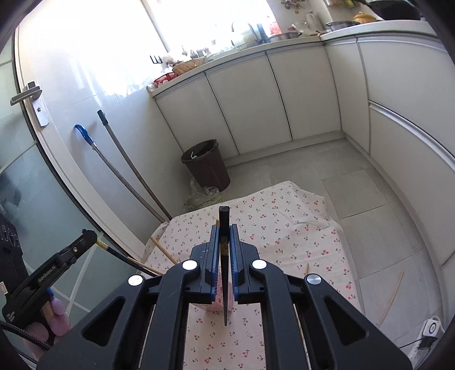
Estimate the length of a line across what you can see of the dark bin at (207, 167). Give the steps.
Physical size ≈ 21.5 cm
Edge pixels: (191, 173), (223, 162)
Size in pixels = √((223 − 191)² + (173 − 162)²) = 34 px
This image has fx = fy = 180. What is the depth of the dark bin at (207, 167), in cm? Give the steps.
Depth = focal length × physical size ÷ size in pixels = 180 × 21.5 ÷ 34 = 113.8 cm
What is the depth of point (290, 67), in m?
0.84
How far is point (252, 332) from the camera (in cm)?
26.9
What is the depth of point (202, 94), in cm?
102.6
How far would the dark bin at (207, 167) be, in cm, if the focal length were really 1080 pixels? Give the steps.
Depth = focal length × physical size ÷ size in pixels = 1080 × 21.5 ÷ 34 = 682.9 cm
